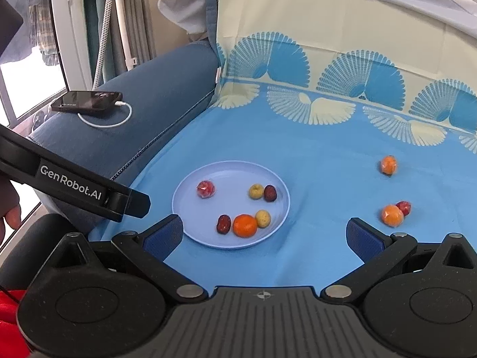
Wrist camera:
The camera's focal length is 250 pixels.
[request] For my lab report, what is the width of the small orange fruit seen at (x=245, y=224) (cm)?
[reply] ~3.7 centimeters
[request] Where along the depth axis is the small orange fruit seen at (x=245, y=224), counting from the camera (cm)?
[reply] ~36.5 centimeters
